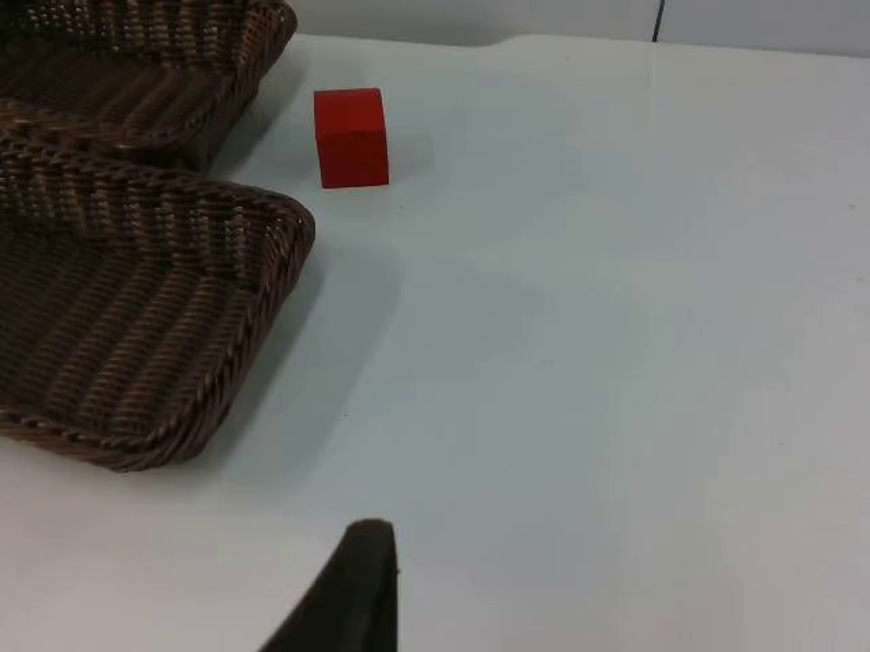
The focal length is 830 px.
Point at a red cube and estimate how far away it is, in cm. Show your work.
Pixel: (352, 136)
Opposite edges: (348, 89), (354, 188)
Span in the image = √((354 - 348)² + (188 - 89)²) = 99 px
True span ≈ 6.8 cm
Distance = focal length · true span / span in the image = 830 · 6.8 / 99 = 57.0 cm
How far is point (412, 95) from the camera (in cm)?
67.5
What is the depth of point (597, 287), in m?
0.53
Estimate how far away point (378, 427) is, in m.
0.46
